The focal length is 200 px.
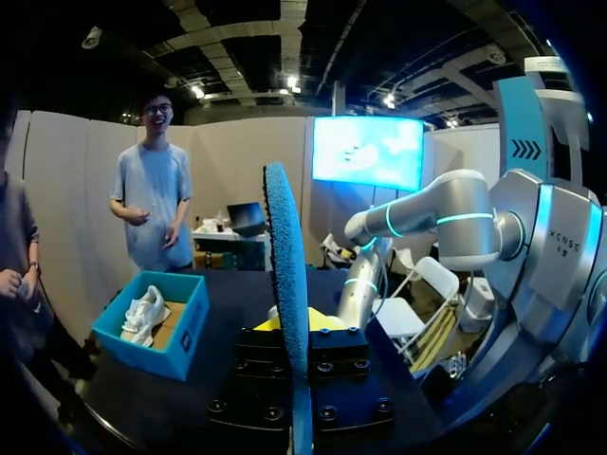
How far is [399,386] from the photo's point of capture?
15.17 inches

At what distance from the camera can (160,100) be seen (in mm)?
628

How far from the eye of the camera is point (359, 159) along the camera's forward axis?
1688 millimetres

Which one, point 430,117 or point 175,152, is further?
point 430,117

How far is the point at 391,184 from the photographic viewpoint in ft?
5.267

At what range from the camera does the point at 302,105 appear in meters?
5.271

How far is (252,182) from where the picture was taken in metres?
2.276

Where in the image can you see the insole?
(286,312)

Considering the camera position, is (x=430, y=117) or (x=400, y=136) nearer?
(x=400, y=136)

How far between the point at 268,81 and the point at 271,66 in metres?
0.601

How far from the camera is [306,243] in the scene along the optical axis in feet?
7.967

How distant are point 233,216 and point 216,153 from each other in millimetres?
1005

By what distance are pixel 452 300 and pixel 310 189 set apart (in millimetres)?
2233

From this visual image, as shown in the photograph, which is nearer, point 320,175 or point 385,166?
point 385,166

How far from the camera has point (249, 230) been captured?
5.869 feet

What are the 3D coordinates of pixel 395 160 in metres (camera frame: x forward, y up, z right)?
(1.510, 0.612, 0.797)

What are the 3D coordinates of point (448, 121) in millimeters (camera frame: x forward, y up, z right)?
(4171, 3347, 4430)

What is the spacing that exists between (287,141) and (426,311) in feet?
8.047
